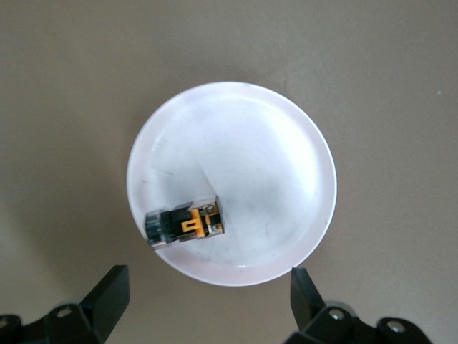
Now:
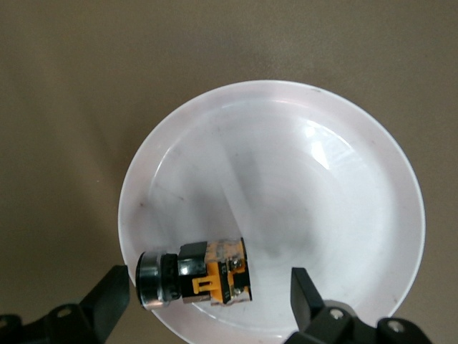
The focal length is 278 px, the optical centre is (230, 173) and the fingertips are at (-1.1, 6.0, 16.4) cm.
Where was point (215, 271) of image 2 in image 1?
[196, 215]
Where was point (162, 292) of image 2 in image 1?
[164, 238]
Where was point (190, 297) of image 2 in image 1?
[182, 236]
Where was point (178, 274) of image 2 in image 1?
[172, 221]
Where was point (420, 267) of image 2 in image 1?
[337, 197]
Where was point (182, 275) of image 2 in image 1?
[175, 221]
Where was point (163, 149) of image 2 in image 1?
[153, 140]
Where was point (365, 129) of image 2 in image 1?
[286, 107]
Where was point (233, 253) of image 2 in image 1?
[208, 203]
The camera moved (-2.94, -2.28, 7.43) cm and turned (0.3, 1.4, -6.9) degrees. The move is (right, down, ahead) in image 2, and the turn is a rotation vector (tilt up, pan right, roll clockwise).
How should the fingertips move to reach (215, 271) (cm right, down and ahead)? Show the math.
In image 1: (196, 215)
Lens distortion: small
Without the rotation = (196, 215) rotated by (-0.3, -1.4, 6.9) degrees = (184, 212)
Parallax in y = 212 - 271 = -59 px
Pixels from centre = 212 - 173 = 39 px
Depth = (focal length * move down - pixels from centre * move ahead) / parallax = (278 * (-2.28) - 39 * 7.43) / (-59) = (-633.84 - 289.77) / (-59) = -923.61 / (-59) = 15.7 cm
Right of the camera = (x - centre x) * depth / focal length = (215 - 230) * 15.7 / 278 = -0.8 cm
Down from the camera = (y - centre y) * depth / focal length = (271 - 173) * 15.7 / 278 = 5.5 cm
Offset = (right, down, depth) - fingertips = (-0.8, 5.5, 15.7) - (-1.1, 6.0, 16.4) = (0.3, -0.5, -0.7) cm
Is that point where the fingertips would close? yes
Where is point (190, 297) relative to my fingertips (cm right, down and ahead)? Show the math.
In image 1: (182, 236)
Lens distortion: small
Without the rotation = (182, 236) rotated by (-0.3, -1.4, 6.9) degrees = (168, 231)
Parallax in y = 231 - 297 = -66 px
Pixels from centre = 231 - 173 = 58 px
Depth = (focal length * move down - pixels from centre * move ahead) / parallax = (278 * (-2.28) - 58 * 7.43) / (-66) = (-633.84 - 430.94) / (-66) = -1064.78 / (-66) = 16.1 cm
Right of the camera = (x - centre x) * depth / focal length = (190 - 230) * 16.1 / 278 = -2.3 cm
Down from the camera = (y - centre y) * depth / focal length = (297 - 173) * 16.1 / 278 = 7.2 cm
Offset = (right, down, depth) - fingertips = (-2.3, 7.2, 16.1) - (-1.1, 6.0, 16.4) = (-1.2, 1.2, -0.3) cm
Is that point where the fingertips would close? maybe
